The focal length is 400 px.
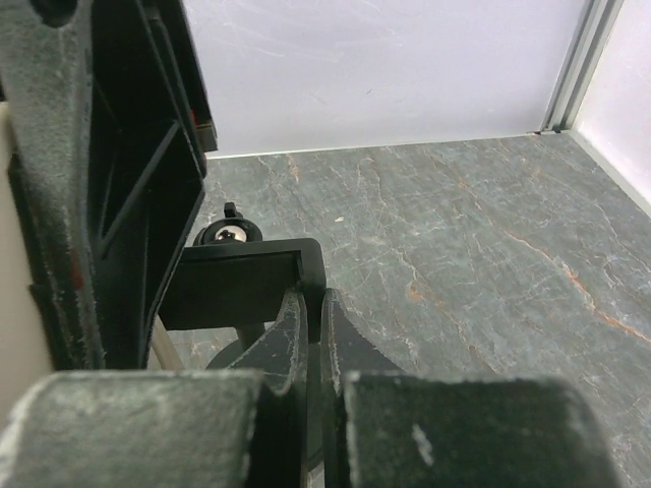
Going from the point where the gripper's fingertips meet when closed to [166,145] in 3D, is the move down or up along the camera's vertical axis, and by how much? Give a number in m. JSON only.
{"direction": "up", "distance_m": 0.047}

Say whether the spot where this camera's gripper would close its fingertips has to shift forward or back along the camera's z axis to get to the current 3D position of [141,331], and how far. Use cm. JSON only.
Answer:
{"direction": "back", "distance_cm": 6.1}

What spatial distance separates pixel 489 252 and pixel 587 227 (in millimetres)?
114

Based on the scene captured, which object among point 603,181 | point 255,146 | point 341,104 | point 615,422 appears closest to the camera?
point 615,422

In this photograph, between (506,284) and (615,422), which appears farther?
(506,284)

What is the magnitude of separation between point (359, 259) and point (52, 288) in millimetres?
339

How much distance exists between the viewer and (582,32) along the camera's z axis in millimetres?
511

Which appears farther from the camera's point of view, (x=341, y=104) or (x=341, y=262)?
(x=341, y=104)

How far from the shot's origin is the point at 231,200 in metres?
0.48

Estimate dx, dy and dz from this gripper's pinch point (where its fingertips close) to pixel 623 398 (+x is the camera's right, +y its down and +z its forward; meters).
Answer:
(0.218, 0.090, 0.135)

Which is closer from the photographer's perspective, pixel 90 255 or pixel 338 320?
pixel 90 255

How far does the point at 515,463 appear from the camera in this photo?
0.03 metres

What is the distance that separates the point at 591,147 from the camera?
526mm

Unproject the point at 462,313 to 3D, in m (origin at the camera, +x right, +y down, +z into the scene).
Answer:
(0.120, 0.060, 0.344)

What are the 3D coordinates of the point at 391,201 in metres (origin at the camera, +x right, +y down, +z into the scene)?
(0.078, -0.050, 0.460)

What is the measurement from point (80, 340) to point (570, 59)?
661mm

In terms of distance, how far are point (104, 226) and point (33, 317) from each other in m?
0.02

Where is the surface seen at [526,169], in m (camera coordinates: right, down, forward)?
(0.251, -0.094, 0.489)

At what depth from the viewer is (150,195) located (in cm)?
11.3

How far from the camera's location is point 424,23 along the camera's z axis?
51.3cm

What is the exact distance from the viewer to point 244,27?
50.9cm

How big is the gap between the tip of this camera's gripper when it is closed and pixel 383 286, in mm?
232

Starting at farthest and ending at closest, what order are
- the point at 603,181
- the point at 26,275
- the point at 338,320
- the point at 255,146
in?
1. the point at 255,146
2. the point at 603,181
3. the point at 338,320
4. the point at 26,275

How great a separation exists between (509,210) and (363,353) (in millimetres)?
402

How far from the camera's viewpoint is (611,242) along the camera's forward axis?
39.3cm

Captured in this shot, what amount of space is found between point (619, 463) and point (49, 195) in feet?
1.11

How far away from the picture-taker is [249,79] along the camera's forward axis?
55.5 centimetres
